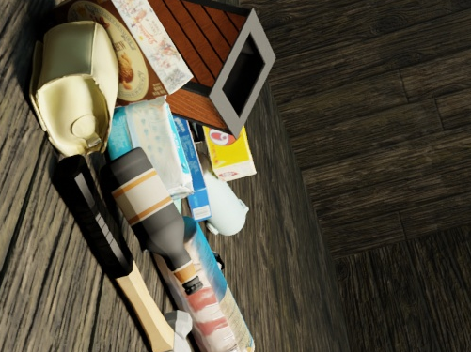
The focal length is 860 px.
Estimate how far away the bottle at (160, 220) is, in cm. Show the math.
Edges: (120, 156), (196, 290)
Physical size ≈ 18.4 cm
Size in pixels = sqrt((196 - 120)^2 + (290 - 156)^2) = 154 px
Depth = focal length * physical size / size in pixels = 860 * 18.4 / 154 = 102.8 cm
